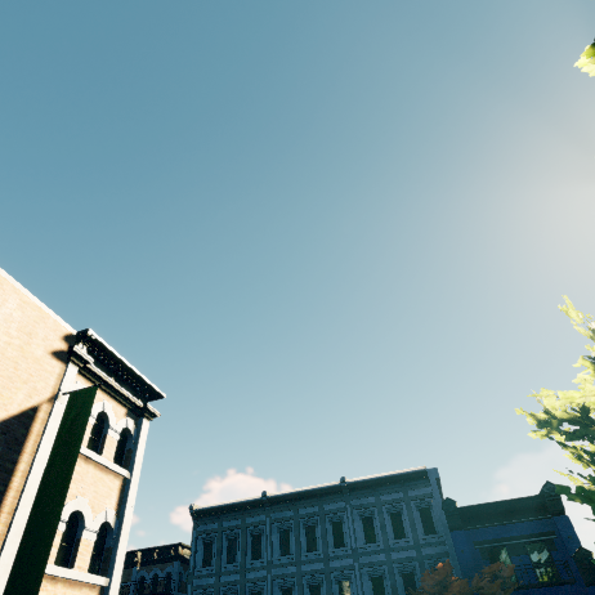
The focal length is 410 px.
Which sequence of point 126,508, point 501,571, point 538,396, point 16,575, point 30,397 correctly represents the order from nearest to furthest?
point 16,575
point 30,397
point 126,508
point 538,396
point 501,571

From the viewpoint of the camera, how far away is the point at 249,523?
78.7ft

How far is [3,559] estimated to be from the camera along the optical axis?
6827 millimetres

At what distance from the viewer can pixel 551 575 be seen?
17947mm

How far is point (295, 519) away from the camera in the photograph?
23.3 m

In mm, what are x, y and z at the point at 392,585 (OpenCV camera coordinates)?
(4818, 14702, 19625)

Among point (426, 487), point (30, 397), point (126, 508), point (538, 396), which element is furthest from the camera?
point (426, 487)

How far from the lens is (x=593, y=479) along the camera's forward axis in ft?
31.8

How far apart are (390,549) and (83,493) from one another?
17.7 metres

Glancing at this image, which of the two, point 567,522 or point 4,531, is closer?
point 4,531

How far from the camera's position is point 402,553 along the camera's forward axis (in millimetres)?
20515

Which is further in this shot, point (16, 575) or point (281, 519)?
point (281, 519)

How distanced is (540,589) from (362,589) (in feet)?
27.1

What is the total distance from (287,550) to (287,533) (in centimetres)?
90

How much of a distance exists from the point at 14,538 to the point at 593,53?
1005 cm

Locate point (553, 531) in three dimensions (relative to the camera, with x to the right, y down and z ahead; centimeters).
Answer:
(1227, 1128, 1879)

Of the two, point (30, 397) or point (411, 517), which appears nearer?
point (30, 397)

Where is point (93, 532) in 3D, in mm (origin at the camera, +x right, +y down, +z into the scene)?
(-4708, 5439, 8977)

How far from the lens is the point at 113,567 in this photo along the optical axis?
9059mm

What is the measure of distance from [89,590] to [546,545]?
20266mm

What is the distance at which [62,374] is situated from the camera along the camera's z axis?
31.3 feet

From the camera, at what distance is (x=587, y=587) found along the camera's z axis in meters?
17.0

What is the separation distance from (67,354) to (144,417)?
3.14 meters
